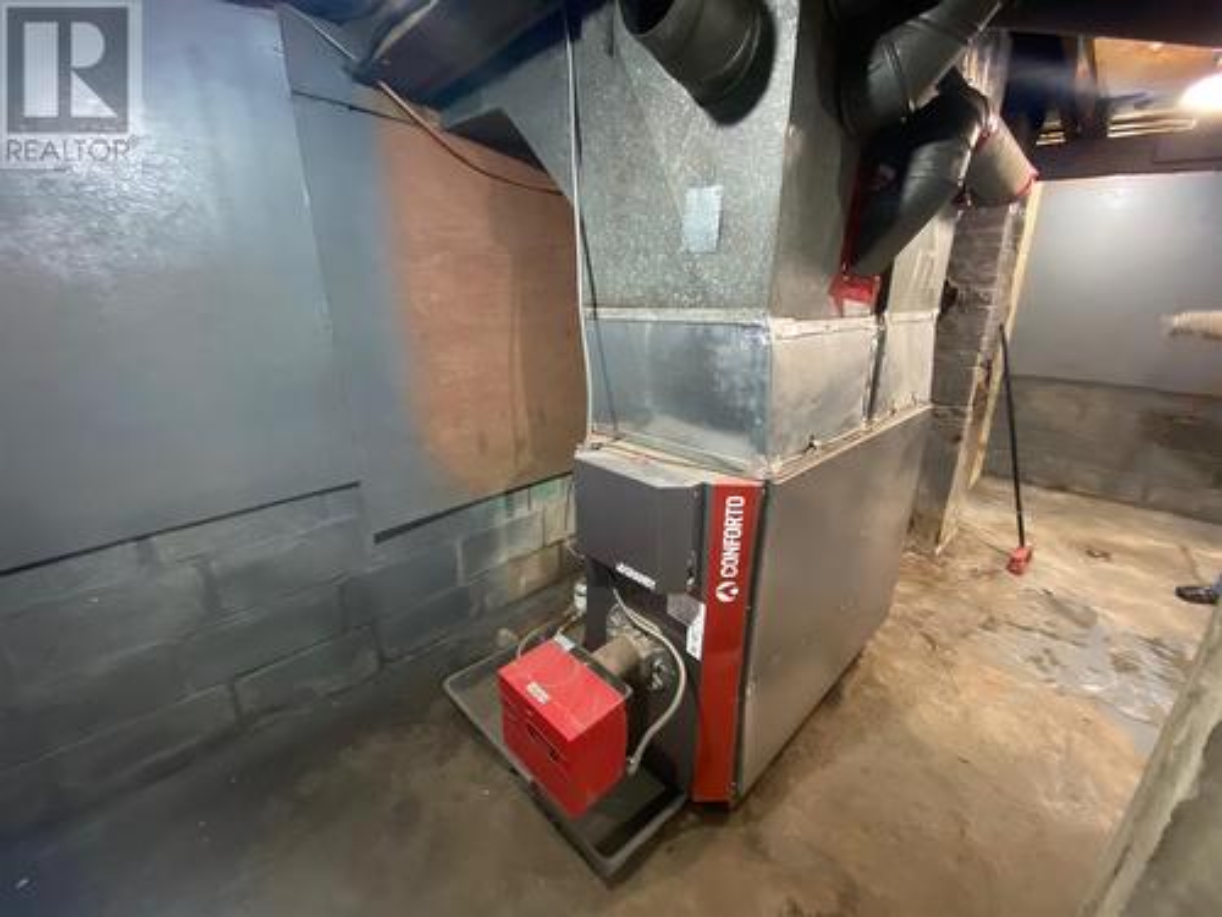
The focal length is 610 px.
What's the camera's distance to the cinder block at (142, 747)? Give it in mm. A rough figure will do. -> roughly 1092 millimeters
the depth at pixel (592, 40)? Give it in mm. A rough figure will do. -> roughly 884 millimeters
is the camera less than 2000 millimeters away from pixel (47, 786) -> yes
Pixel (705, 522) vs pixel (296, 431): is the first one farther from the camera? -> no
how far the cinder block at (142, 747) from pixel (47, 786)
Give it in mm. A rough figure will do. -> roughly 130 millimeters
